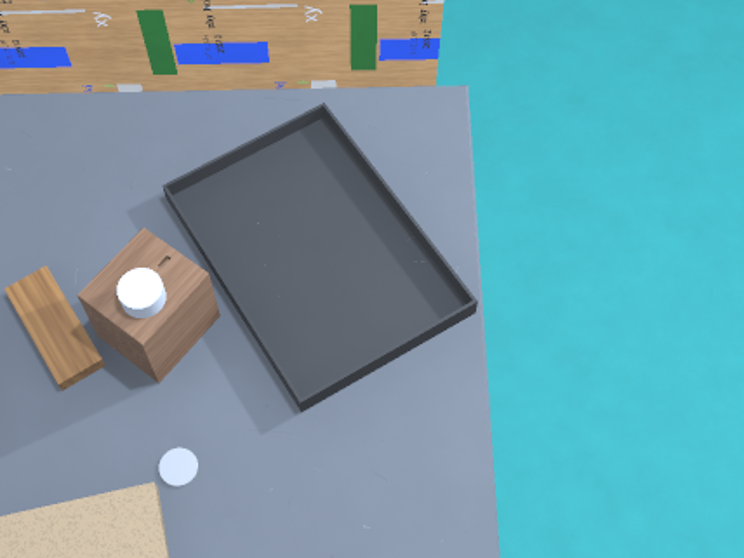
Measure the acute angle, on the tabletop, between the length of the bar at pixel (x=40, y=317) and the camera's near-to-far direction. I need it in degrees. 35
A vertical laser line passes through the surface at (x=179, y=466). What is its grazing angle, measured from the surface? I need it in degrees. 90
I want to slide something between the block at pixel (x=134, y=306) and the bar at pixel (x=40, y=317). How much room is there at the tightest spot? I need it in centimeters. 0.6
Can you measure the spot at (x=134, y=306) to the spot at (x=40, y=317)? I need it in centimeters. 10.6
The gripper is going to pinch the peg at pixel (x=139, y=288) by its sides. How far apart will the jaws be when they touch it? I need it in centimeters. 2.9
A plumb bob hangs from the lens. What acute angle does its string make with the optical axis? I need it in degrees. 28
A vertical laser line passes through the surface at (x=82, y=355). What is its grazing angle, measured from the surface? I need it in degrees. 90
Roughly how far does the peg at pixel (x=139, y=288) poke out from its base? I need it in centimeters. 1.4
